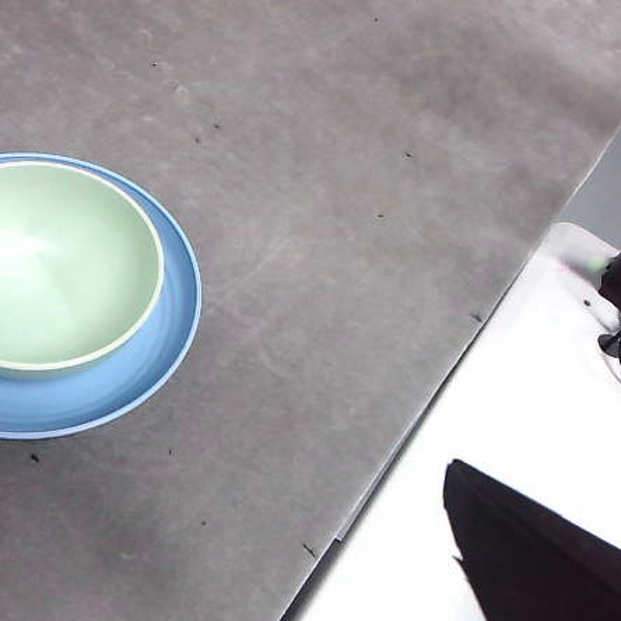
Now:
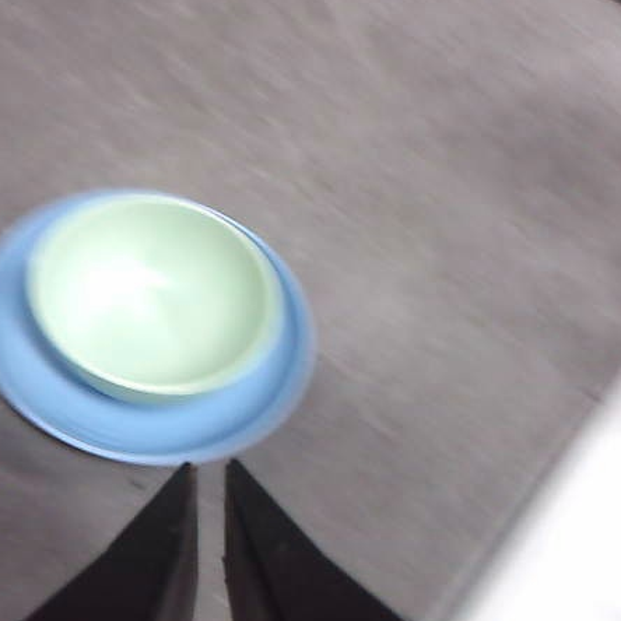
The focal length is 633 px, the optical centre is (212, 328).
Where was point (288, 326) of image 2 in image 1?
[181, 280]
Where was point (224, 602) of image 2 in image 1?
[128, 557]
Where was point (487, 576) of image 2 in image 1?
[378, 501]
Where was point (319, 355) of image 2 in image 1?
[214, 305]
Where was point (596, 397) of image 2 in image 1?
[482, 319]
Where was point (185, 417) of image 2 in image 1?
[79, 383]
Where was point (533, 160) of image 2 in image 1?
[424, 84]
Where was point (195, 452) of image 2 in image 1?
[91, 417]
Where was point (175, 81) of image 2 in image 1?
[51, 25]
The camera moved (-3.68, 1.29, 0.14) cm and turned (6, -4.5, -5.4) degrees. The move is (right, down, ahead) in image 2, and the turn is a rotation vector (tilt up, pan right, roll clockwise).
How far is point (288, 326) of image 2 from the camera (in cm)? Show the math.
Same point in image 1: (181, 280)
Lens distortion: small
Without the rotation = (181, 280) rotated by (-6, 4.5, 5.4) degrees = (232, 346)
Disparity in x = 232 - 288 = -56 px
Pixels from centre = 232 - 212 = 20 px
Depth = (focal length × move right - pixels from centre × move ahead) / disparity = (633 × (-3.68) - 20 × 0.14) / (-56) = (-2329.44 - 2.8) / (-56) = -2332.24 / (-56) = 41.6 cm
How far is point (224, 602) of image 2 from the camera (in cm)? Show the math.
Same point in image 1: (128, 557)
Lens distortion: small
Without the rotation = (128, 557) rotated by (-6, 4.5, 5.4) degrees = (151, 626)
Disparity in x = 151 - 224 = -73 px
Pixels from centre = 151 - 212 = -61 px
Depth = (focal length × move right - pixels from centre × move ahead) / disparity = (633 × (-3.68) - (-61) × 0.14) / (-73) = (-2329.44 - (-8.54)) / (-73) = -2320.9 / (-73) = 31.8 cm
